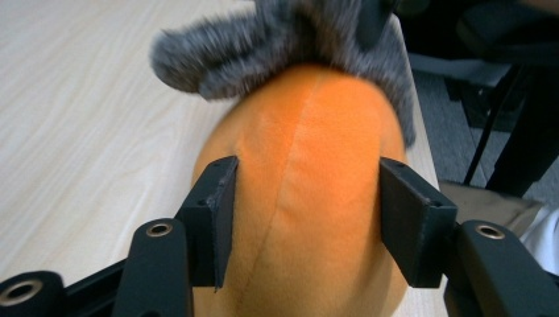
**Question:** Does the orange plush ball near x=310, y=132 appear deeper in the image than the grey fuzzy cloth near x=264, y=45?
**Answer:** No.

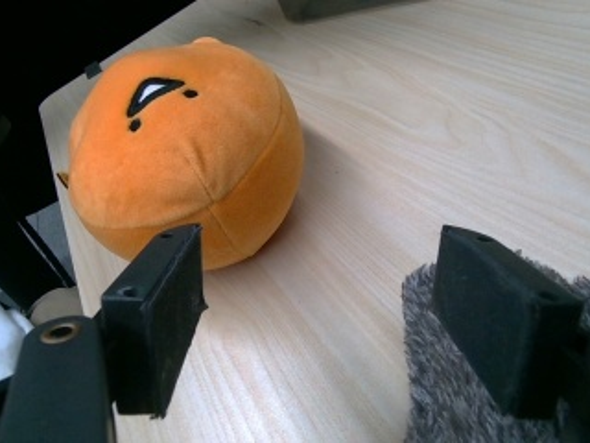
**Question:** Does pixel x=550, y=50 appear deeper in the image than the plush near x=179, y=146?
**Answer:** Yes.

